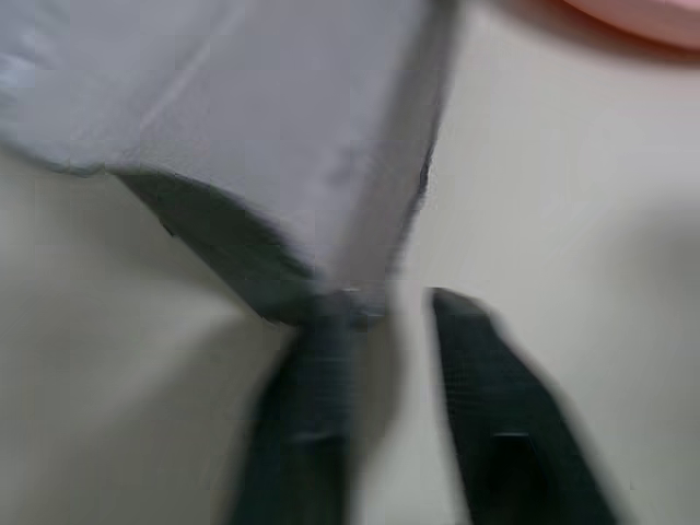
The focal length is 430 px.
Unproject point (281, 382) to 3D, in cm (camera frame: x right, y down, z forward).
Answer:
(-1.1, 1.9, 6.9)

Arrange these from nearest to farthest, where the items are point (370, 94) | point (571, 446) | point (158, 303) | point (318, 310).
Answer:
point (571, 446)
point (318, 310)
point (158, 303)
point (370, 94)

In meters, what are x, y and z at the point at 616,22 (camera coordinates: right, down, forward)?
(0.099, -0.091, 0.160)

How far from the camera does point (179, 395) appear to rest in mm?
101

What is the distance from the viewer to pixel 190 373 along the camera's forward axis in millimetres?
104

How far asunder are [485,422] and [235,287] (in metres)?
0.07

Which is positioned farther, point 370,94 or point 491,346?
point 370,94

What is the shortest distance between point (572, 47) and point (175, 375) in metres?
0.19

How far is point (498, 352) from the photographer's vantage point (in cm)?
7.1

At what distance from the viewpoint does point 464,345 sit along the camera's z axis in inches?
2.86

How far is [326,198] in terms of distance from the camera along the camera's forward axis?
0.12 m

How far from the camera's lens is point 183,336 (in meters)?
0.11

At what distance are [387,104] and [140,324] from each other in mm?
99

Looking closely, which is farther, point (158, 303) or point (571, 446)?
point (158, 303)

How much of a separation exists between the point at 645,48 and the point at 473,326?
0.557ft

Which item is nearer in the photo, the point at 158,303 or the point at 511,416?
the point at 511,416

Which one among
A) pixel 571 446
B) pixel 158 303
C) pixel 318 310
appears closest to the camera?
pixel 571 446

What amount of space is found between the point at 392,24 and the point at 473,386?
139 mm

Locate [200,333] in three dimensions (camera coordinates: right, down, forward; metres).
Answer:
(-0.037, 0.017, 0.108)

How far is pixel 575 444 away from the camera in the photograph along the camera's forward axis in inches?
2.36

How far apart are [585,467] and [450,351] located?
0.03 meters

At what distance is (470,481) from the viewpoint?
0.07m

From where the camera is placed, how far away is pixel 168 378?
10.3cm
